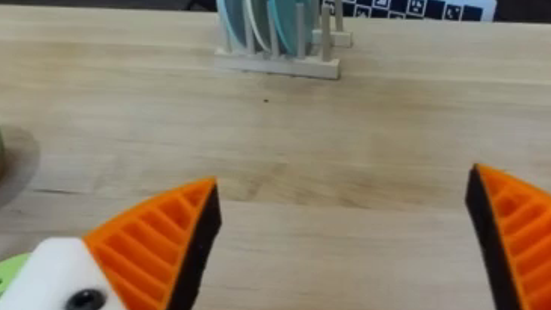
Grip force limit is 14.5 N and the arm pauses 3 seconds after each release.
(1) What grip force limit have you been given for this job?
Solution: 14.5 N
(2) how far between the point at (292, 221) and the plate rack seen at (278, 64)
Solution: roughly 20.8cm
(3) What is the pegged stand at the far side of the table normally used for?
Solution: It is used to hold plates upright for drying or storage.
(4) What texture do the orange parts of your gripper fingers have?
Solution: Raised parallel ribs
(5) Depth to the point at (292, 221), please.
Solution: Maybe 40.2cm.
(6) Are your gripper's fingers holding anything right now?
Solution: No, nothing.
